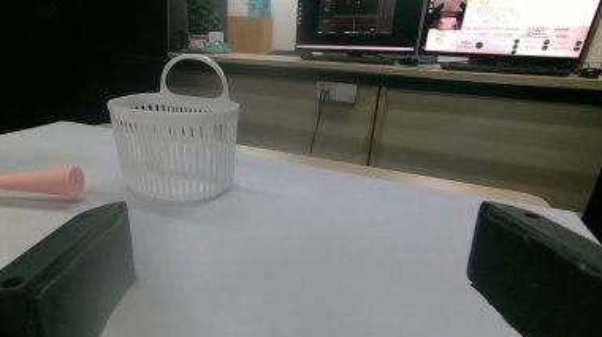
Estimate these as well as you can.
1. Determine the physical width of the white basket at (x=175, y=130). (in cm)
12.7 cm
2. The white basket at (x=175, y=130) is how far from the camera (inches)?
12.6 in
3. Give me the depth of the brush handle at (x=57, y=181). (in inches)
13.0 in
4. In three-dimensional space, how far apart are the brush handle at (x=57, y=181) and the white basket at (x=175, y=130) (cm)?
12.5 cm
